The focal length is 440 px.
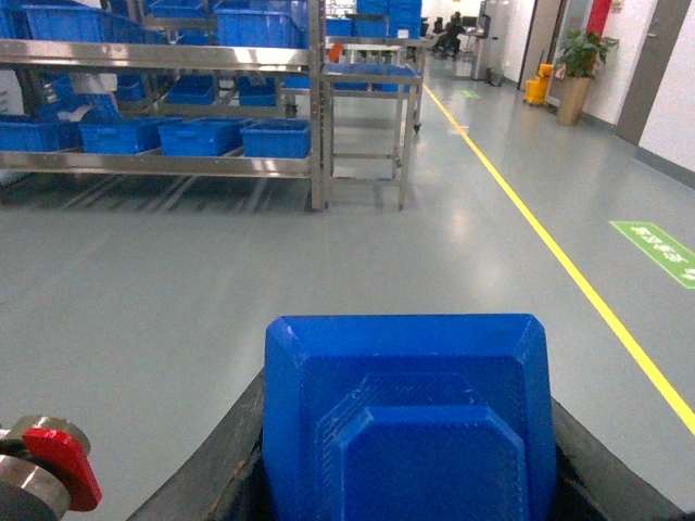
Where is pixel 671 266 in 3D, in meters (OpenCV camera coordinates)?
(1.650, -0.027, 2.297)

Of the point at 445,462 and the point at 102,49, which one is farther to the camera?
the point at 102,49

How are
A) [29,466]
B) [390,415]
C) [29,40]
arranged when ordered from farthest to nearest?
[29,40], [29,466], [390,415]

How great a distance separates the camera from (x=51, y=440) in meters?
0.342

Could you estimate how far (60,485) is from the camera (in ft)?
1.142

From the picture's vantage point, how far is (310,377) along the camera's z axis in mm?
63

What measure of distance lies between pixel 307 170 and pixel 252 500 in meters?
2.496

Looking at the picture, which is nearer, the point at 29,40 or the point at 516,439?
the point at 516,439

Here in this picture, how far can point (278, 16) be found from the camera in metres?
2.078

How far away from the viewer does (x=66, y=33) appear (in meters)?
2.114

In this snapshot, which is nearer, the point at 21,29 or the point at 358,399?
the point at 358,399

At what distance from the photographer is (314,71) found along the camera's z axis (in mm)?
2295

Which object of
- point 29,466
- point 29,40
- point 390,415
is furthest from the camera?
point 29,40

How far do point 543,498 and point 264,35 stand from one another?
2.414 metres

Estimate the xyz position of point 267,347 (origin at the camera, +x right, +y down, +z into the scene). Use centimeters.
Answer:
(-1.5, 1.3, 7.3)

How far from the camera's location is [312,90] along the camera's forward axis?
233.1cm

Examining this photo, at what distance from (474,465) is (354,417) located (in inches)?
0.71

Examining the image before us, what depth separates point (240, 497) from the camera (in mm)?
61

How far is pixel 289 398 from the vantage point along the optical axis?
0.065m

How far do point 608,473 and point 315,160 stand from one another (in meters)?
2.596

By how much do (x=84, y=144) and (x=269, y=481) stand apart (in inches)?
122.84

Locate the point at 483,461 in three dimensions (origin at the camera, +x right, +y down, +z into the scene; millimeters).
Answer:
(18, 27, 62)
